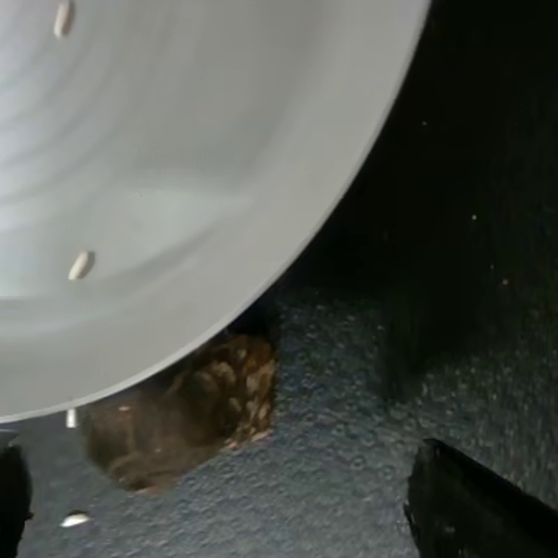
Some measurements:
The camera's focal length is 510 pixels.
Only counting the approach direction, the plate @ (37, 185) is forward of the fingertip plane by 0.035 m.
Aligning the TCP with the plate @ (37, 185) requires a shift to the left.
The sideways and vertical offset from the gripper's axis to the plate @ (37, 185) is 0.039 m left and 0.044 m up.
